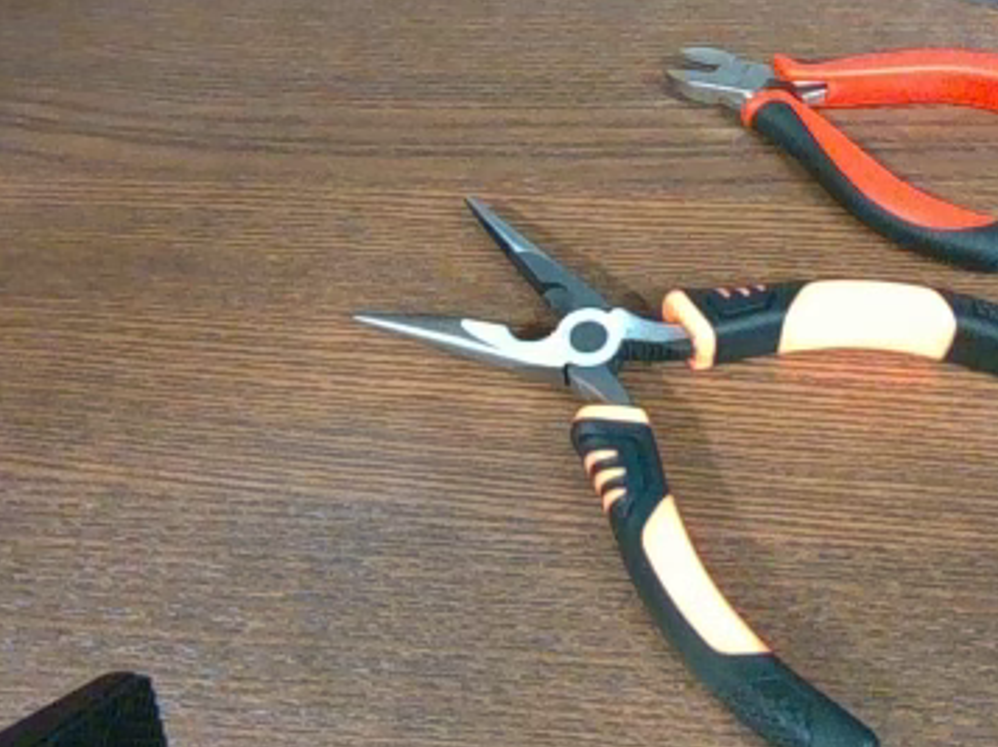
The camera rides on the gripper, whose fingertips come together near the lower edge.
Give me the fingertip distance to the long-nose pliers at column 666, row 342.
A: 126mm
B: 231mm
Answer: A
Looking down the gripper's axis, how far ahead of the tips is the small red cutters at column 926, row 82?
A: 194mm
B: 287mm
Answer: A
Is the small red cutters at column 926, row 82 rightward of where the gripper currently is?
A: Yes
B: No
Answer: A
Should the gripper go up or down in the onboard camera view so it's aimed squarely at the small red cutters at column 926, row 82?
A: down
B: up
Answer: B
